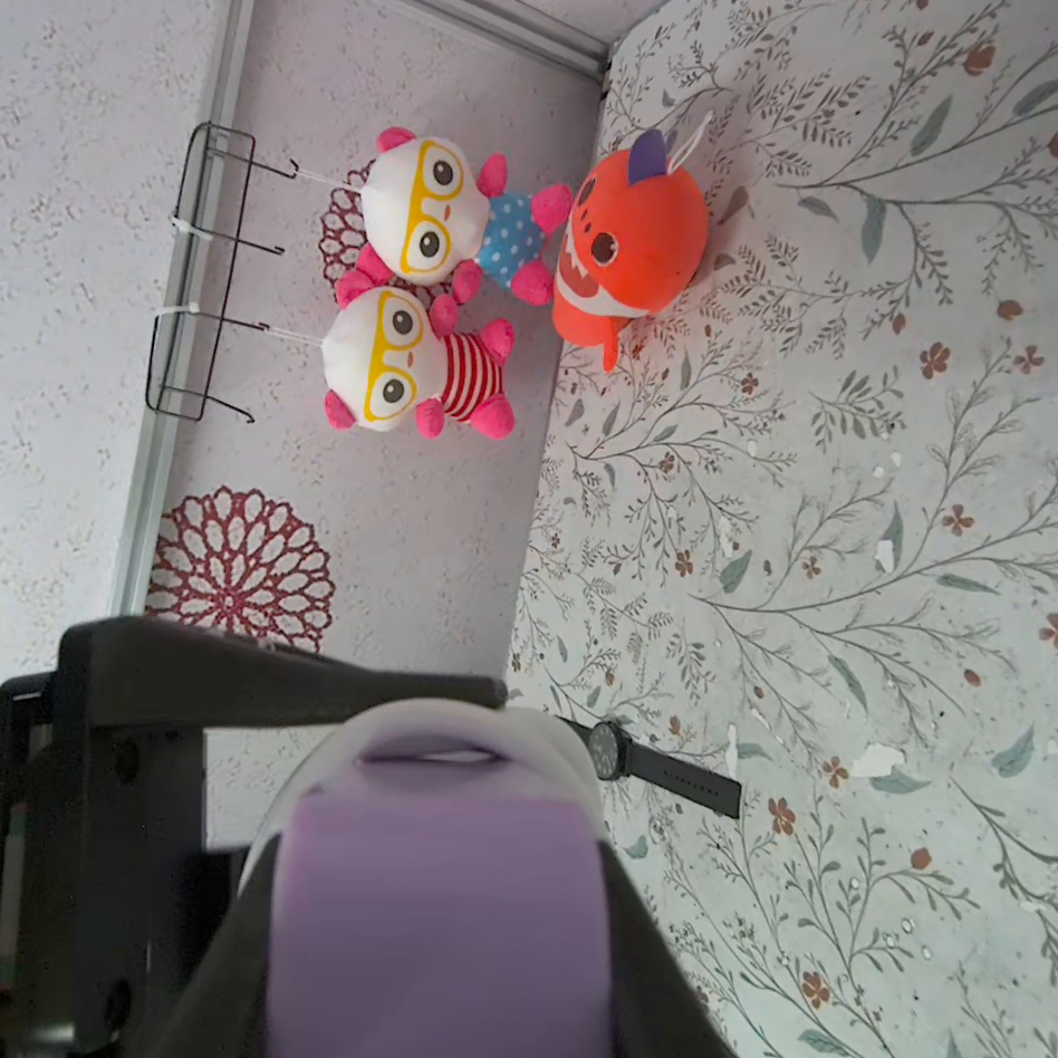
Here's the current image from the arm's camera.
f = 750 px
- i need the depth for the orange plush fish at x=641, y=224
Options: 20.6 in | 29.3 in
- 20.6 in
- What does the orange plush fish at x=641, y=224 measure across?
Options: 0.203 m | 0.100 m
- 0.100 m
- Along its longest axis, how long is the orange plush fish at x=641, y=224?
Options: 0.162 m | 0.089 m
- 0.162 m
